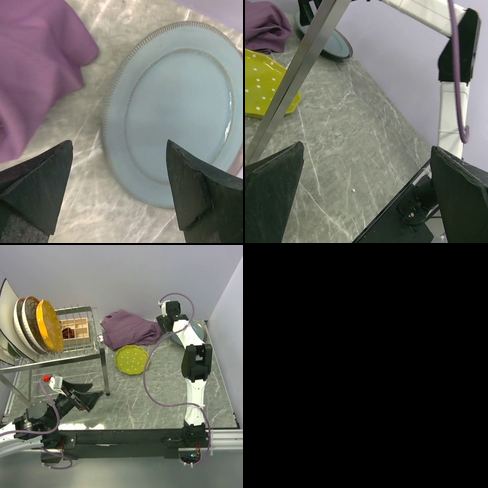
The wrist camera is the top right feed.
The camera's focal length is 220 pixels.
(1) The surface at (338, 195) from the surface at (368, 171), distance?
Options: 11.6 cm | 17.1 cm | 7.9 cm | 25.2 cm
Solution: 11.6 cm
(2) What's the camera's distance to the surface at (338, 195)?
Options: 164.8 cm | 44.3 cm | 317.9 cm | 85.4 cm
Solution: 44.3 cm
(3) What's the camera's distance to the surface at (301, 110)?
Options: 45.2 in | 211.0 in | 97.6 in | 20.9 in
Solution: 20.9 in
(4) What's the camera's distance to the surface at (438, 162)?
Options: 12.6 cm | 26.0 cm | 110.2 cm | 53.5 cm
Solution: 12.6 cm
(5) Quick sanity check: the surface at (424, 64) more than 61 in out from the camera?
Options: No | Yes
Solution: No
